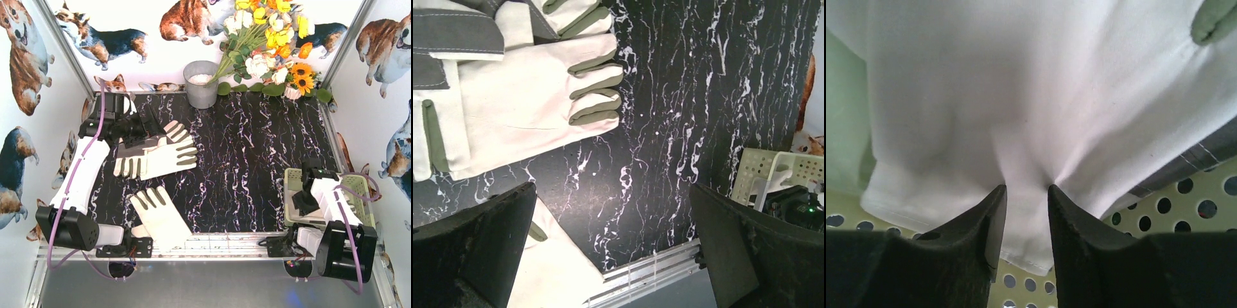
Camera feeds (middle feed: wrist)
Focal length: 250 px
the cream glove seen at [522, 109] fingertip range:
21 cm
